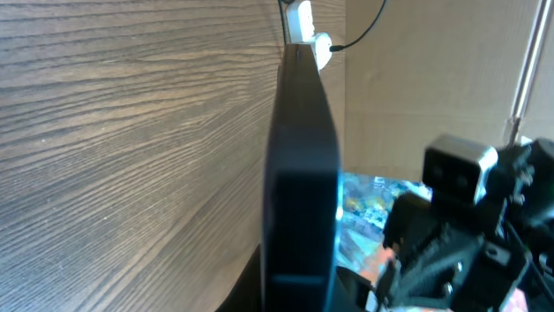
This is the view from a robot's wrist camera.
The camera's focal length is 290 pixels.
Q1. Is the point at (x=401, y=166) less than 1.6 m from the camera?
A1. yep

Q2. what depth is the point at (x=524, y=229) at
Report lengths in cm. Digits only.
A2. 25.1

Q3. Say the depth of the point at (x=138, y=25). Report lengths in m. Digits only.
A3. 0.241

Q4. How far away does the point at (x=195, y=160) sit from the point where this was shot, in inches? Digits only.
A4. 12.6

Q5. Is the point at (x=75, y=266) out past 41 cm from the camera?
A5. nope

